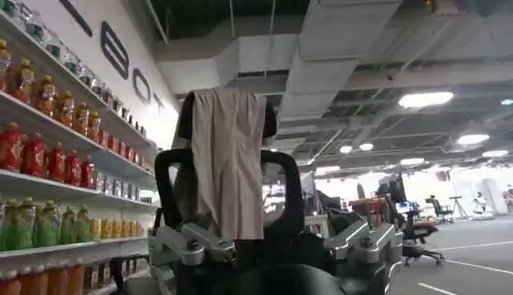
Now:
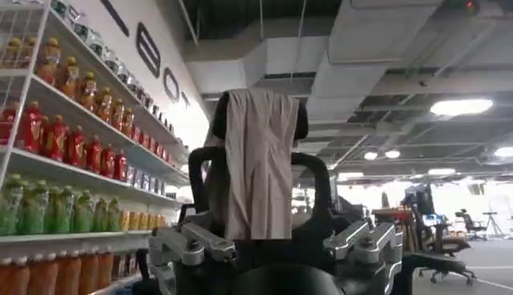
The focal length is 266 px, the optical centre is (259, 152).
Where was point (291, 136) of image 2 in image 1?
[259, 135]
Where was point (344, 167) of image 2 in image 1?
[321, 162]
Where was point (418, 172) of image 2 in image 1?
[390, 163]
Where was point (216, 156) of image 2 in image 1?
[183, 158]
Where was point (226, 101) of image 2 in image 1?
[191, 102]
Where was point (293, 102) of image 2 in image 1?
[260, 101]
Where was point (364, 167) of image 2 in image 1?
[340, 160]
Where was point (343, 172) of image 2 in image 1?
[320, 167]
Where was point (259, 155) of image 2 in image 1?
[227, 155]
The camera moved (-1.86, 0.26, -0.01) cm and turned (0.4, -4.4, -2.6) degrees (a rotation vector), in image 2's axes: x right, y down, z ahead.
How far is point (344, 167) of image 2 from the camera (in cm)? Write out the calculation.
Same point in image 1: (321, 162)
Lens distortion: small
With the camera's turn undone = (321, 162) rotated by (-0.4, 4.4, 2.6) degrees = (342, 167)
Parallax in x = 342 - 344 = -2 px, too small to triangulate
Depth ≈ 275.4 cm
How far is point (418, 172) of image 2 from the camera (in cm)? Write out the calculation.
Same point in image 1: (390, 163)
Lens distortion: small
With the camera's turn undone = (390, 163) rotated by (-0.4, 4.4, 2.6) degrees = (416, 172)
Parallax in x = 416 - 418 = -2 px, too small to triangulate
Depth ≈ 264.6 cm
